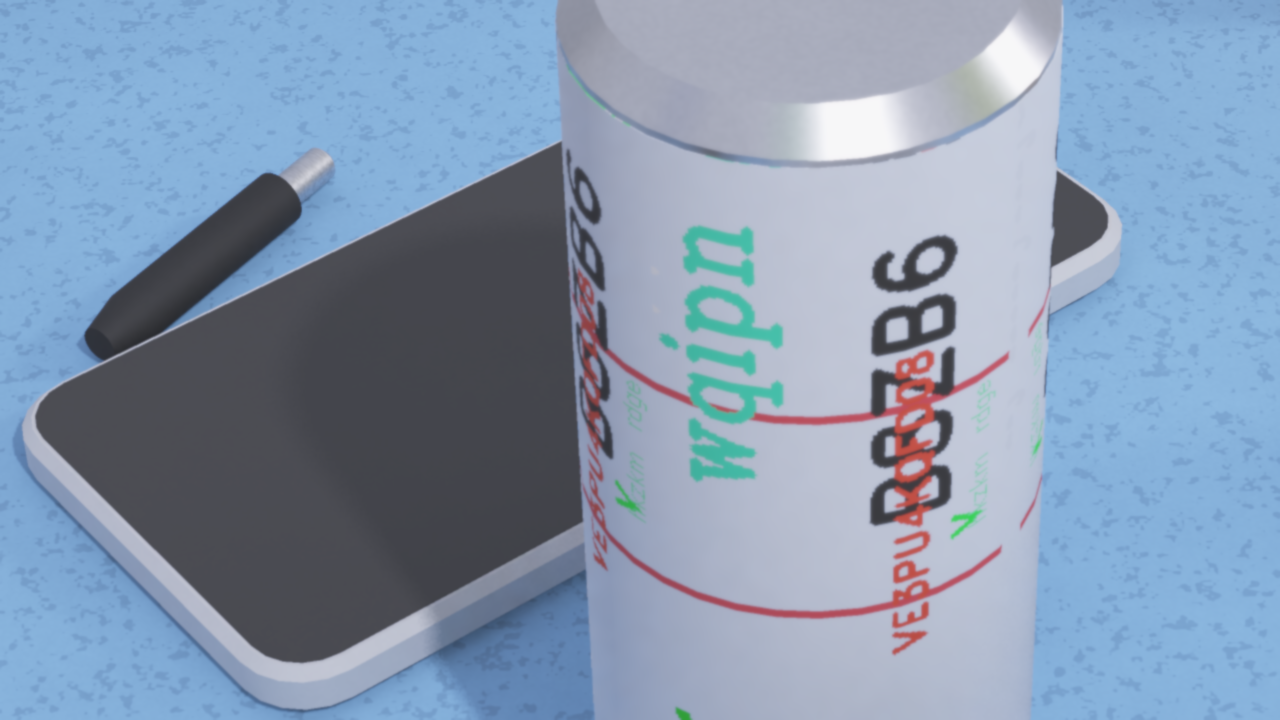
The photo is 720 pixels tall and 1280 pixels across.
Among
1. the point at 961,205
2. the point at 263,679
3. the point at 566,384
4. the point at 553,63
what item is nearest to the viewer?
the point at 961,205

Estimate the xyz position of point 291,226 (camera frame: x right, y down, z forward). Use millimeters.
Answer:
(-53, -20, 593)

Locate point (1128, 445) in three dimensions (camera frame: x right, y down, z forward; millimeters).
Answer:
(69, 12, 549)

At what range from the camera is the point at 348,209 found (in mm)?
595

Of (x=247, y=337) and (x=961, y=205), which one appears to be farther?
(x=247, y=337)

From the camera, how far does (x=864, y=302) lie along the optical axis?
400 millimetres

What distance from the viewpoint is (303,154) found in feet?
1.954

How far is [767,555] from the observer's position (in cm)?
42.4

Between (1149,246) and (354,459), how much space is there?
12.7cm

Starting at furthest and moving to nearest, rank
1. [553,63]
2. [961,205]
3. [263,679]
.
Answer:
[553,63], [263,679], [961,205]

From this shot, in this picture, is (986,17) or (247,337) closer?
(986,17)

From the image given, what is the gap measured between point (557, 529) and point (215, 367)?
61mm

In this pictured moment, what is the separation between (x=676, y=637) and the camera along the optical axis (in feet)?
1.439

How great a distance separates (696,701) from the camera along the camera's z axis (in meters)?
0.443

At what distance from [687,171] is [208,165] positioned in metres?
0.224

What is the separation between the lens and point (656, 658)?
1.455 feet

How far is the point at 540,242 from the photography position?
1.885 ft

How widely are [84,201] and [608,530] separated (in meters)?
0.185

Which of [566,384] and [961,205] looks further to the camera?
[566,384]

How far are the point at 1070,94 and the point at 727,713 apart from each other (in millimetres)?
197

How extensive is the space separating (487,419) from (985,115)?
0.166 meters

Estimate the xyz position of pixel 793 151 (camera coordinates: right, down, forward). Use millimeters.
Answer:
(15, -21, 388)

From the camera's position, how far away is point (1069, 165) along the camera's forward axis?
59.8cm
